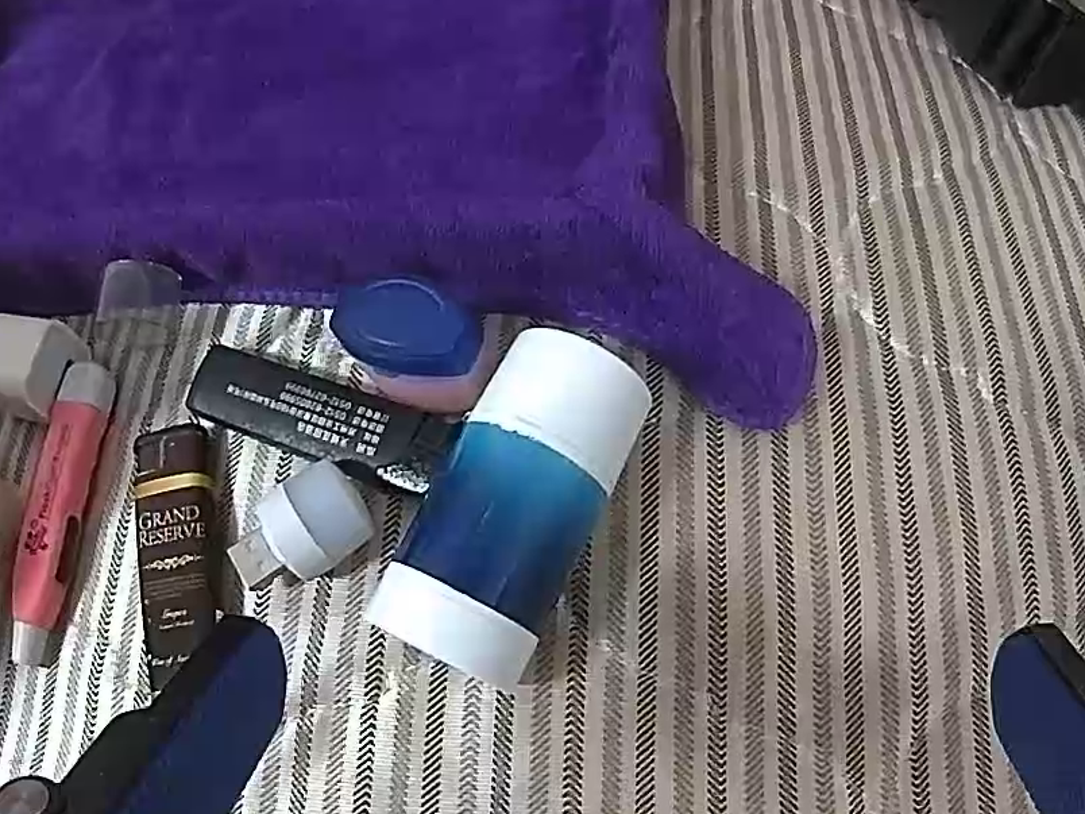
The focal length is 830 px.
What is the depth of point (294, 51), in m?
0.270
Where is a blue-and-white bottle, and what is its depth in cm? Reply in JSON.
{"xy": [517, 497], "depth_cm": 16.7}
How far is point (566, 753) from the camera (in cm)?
17.1
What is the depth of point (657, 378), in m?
0.214
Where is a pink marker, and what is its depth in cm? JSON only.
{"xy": [58, 510], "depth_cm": 18.3}
